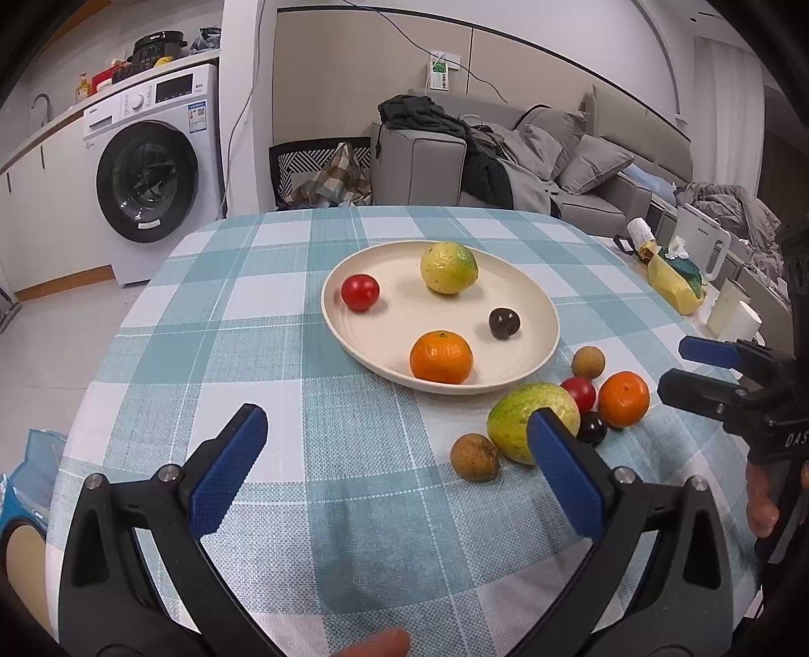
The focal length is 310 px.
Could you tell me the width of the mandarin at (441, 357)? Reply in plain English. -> 4.0 centimeters, roughly.
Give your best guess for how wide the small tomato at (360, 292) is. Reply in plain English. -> About 3.1 centimeters, judging by the image.
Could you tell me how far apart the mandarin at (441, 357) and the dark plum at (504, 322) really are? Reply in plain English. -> About 8.1 centimeters apart.
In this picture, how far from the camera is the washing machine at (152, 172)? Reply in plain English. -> 95.6 centimeters.
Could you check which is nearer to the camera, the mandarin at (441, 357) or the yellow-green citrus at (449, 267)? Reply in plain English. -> The mandarin sits closer.
